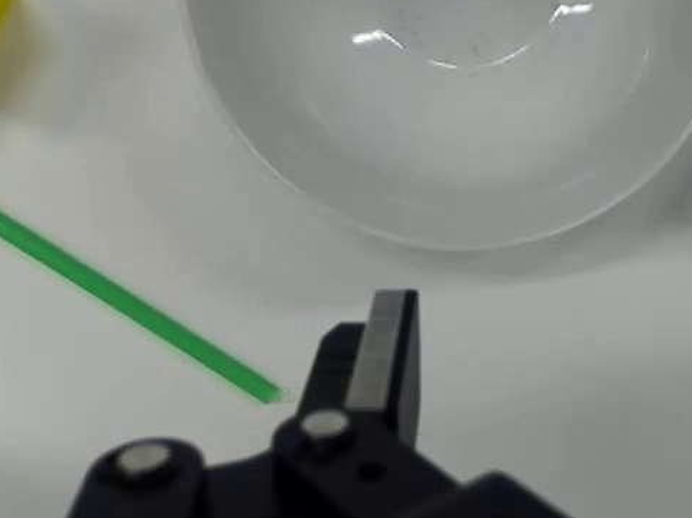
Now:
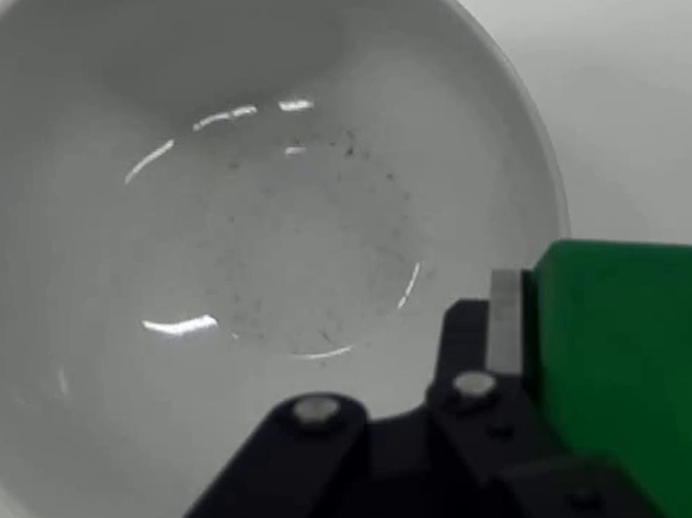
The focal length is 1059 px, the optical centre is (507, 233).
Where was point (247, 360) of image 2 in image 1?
[406, 63]
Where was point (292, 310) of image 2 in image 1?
[441, 22]
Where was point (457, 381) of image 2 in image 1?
on the gripper
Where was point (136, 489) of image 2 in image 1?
[314, 161]
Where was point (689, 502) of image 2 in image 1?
moved
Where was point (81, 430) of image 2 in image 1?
[272, 105]
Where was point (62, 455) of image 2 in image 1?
[263, 125]
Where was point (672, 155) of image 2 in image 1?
out of view
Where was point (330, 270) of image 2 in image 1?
out of view
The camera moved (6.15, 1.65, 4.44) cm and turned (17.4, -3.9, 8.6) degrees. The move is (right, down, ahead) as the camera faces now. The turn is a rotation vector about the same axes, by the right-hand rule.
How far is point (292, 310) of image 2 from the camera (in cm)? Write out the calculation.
In image 1: (441, 22)
Lens distortion: small
With the camera's turn undone = (441, 22) rotated by (-17.4, 3.9, -8.6) degrees = (508, 352)
Parallax in x = 508 - 292 = 216 px
Pixels from centre = 508 - 507 = 1 px
Depth = (focal length * move right - pixels from centre * move ahead) / parallax = (1059 * 6.15 - 1 * 4.44) / 216 = (6512.85 - 4.44) / 216 = 6508.41 / 216 = 30.1 cm
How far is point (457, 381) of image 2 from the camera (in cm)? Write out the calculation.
In image 1: it moves with the camera, so can't triangulate
Estimated depth ~ 12.7 cm
